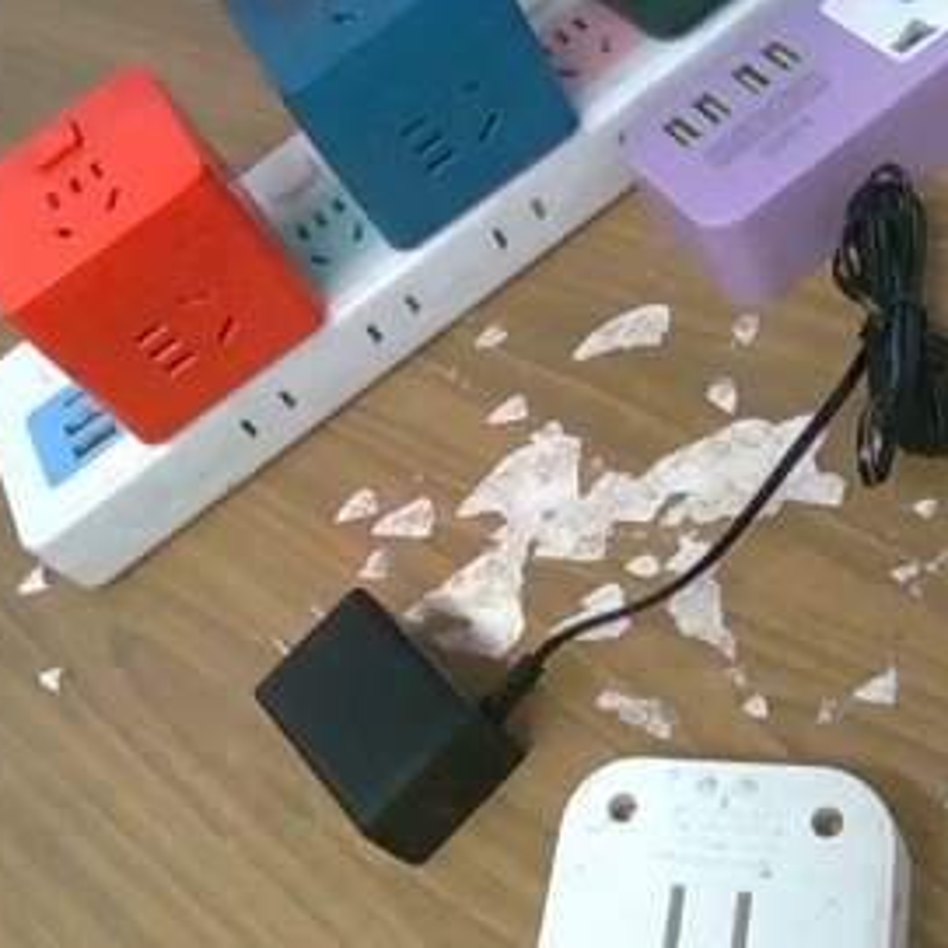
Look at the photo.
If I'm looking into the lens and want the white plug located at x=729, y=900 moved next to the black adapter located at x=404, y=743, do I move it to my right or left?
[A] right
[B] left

A

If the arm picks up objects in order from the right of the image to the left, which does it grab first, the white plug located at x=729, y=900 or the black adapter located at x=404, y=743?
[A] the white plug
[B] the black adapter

A

